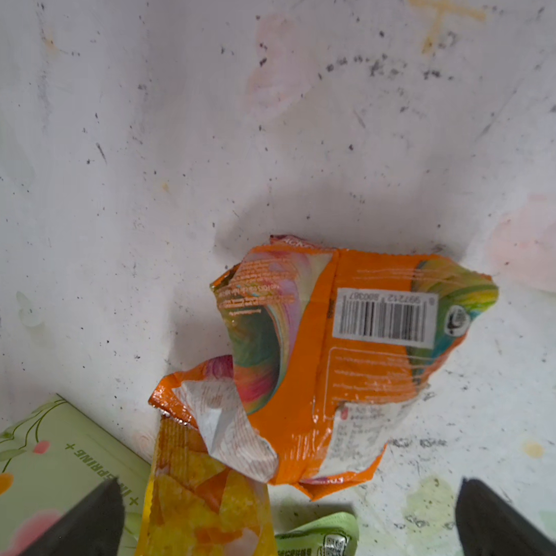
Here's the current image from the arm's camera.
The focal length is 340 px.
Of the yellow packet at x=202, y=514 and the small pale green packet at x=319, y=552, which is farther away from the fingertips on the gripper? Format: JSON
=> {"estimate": "small pale green packet"}
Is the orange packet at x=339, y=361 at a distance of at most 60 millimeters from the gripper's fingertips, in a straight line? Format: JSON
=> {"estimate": true}
